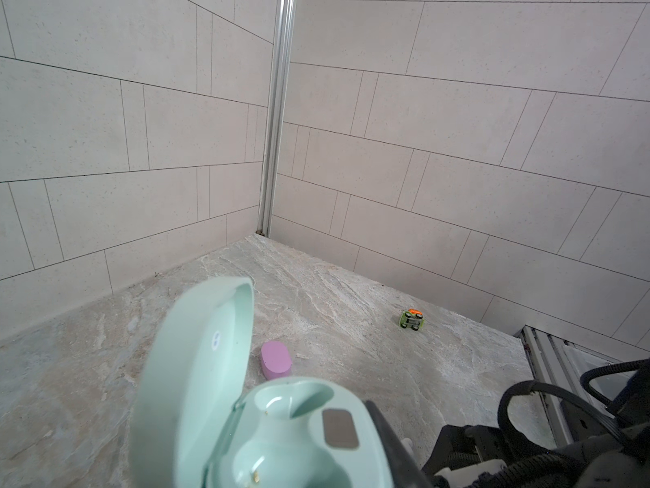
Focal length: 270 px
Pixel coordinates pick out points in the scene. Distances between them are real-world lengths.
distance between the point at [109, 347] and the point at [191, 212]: 33 cm
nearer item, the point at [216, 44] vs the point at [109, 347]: the point at [109, 347]
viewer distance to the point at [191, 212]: 62 cm
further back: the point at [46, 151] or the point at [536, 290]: the point at [536, 290]
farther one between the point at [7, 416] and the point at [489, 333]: the point at [489, 333]
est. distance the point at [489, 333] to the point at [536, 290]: 15 cm
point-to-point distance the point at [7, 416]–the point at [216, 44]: 63 cm
